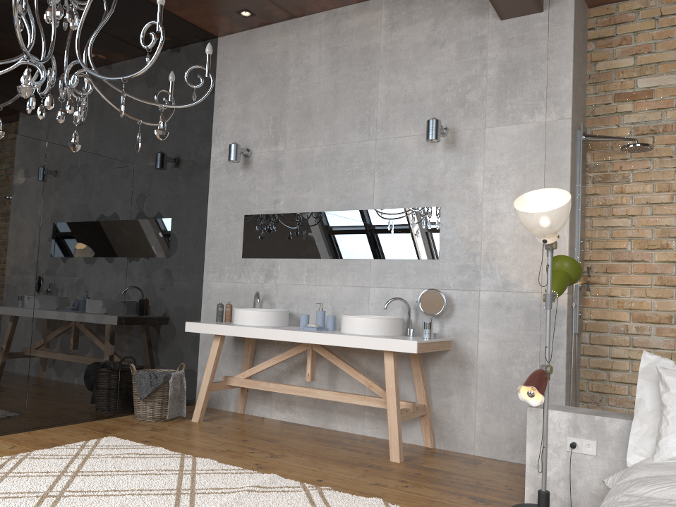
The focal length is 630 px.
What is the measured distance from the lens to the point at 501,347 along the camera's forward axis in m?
4.13

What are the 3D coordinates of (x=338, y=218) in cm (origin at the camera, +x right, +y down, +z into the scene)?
(0, -28, 492)

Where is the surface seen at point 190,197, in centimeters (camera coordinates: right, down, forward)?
(-130, -50, 553)

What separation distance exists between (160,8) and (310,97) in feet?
8.17

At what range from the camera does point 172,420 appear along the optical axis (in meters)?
4.86

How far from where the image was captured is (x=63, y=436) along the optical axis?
13.7 ft

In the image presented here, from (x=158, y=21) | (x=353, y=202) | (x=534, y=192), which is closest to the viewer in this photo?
(x=158, y=21)

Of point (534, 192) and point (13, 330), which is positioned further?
point (13, 330)

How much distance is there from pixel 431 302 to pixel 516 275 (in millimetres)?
603

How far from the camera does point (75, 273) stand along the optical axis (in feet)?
15.0

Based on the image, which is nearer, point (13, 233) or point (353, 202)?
point (13, 233)

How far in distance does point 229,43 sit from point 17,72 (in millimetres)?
2024

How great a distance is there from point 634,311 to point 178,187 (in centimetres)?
376

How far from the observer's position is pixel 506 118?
425 cm

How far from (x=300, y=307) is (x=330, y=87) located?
180 centimetres

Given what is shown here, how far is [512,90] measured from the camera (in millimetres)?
4247

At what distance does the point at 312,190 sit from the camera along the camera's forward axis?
509cm

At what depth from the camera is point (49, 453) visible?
3688 millimetres

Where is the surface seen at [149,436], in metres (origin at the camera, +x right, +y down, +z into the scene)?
(-1.29, 1.26, 4.29)

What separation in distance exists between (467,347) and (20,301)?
3038mm

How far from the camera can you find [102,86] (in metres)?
4.78

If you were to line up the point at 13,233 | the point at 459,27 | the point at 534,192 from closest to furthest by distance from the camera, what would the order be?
the point at 534,192, the point at 13,233, the point at 459,27
